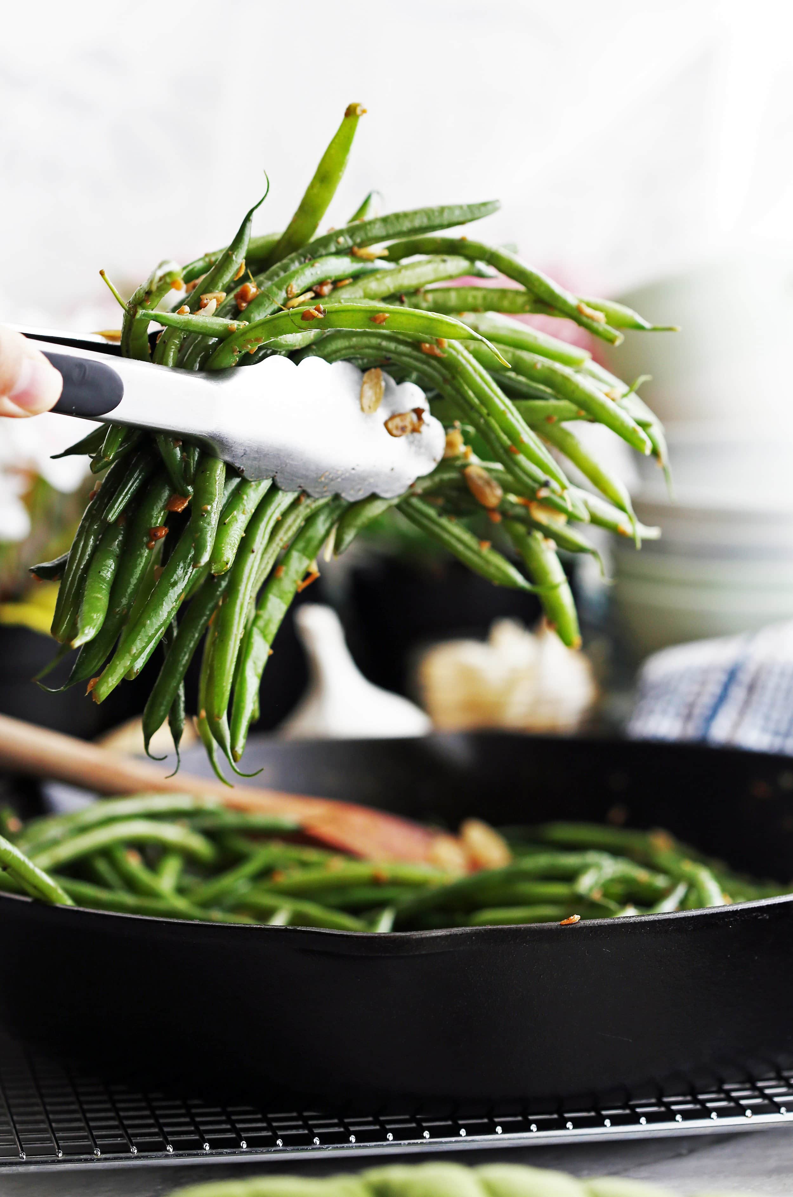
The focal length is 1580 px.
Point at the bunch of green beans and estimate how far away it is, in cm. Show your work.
Location: (267, 535)
Edge pixels: (56, 626), (602, 301)
Span in the image = √((602 − 56)² + (626 − 301)²) = 635 px
True span ≈ 17.1 cm
Depth = focal length × true span ÷ span in the image = 1580 × 17.1 ÷ 635 = 42.5 cm
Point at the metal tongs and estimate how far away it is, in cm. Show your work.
Location: (258, 417)
Edge pixels: (22, 330), (442, 456)
Span in the image = √((442 − 22)² + (456 − 330)²) = 438 px
True span ≈ 11.1 cm
Depth = focal length × true span ÷ span in the image = 1580 × 11.1 ÷ 438 = 40.0 cm
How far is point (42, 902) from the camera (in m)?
0.442
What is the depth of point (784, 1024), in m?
0.447
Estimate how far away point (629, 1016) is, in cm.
42.8
